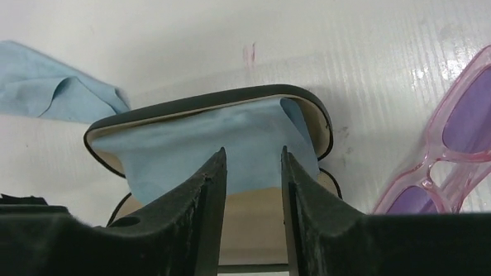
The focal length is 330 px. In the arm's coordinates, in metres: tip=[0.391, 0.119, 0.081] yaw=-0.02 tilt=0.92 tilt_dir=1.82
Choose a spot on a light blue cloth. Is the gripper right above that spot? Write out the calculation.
Light blue cloth: at (39, 87)
Going straight down, the gripper lands at: (289, 148)
Gap right in the image ≈ -0.210 m
Gap up in the image ≈ 0.047 m
Image right, in the arm's axes = (cos(yaw), sin(yaw)) = (cos(-0.02), sin(-0.02)) = (1.000, -0.020)
Image up, in the arm's axes = (-sin(yaw), cos(yaw)) = (0.020, 1.000)
Move = gap right × image right + gap up × image up = -0.210 × (1.000, -0.020) + 0.047 × (0.020, 1.000) = (-0.209, 0.051) m
Goal = tip + move = (0.391, 0.119) + (-0.209, 0.051) = (0.182, 0.170) m
Distance to move = √((-0.209)² + 0.051²) = 0.215 m
Lined up (within 0.02 m)? 0.215 ≥ 0.02, so no
